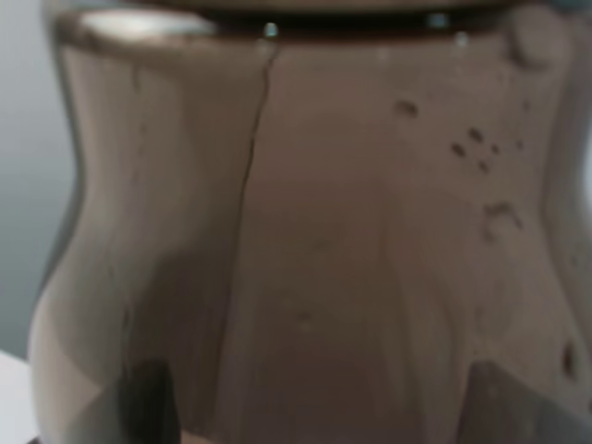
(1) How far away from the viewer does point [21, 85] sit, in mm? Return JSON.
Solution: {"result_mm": 406}
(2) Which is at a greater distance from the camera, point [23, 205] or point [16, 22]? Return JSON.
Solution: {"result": "point [23, 205]"}
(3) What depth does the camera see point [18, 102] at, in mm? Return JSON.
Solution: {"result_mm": 414}
